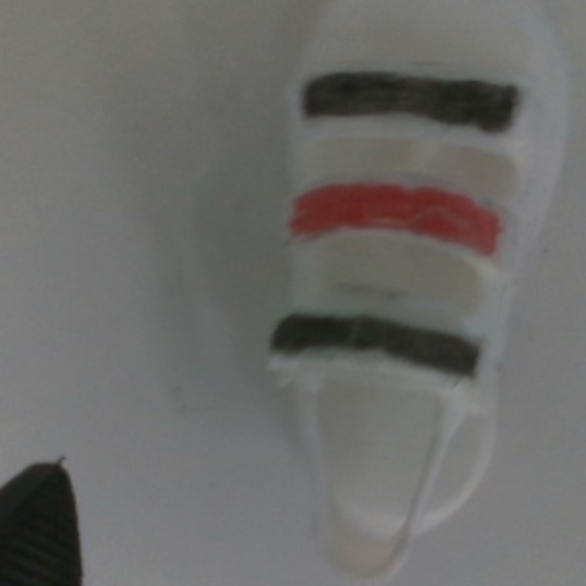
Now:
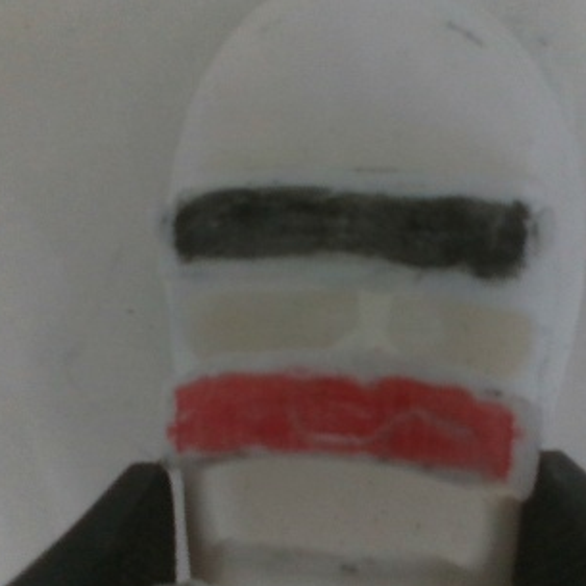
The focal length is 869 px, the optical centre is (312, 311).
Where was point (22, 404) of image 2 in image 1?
[205, 245]
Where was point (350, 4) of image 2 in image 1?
out of view
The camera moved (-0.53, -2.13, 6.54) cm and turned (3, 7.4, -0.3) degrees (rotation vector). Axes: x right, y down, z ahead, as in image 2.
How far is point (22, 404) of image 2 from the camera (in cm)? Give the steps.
In image 1: (205, 245)
Lens distortion: small
Corrected for the turn = (205, 245) rotated by (-3, -7.4, 0.3) degrees = (89, 289)
Disparity in y = 289 - 404 = -115 px
Pixels from centre = 289 - 311 = -22 px
Depth = (focal length * move down - pixels from centre * move ahead) / disparity = (869 * (-2.13) - (-22) * 6.54) / (-115) = (-1850.97 - (-143.88)) / (-115) = -1707.09 / (-115) = 14.8 cm
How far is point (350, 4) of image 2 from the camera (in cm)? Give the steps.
In image 1: out of view, so can't triangulate
Depth by eye ≈ 10.2 cm
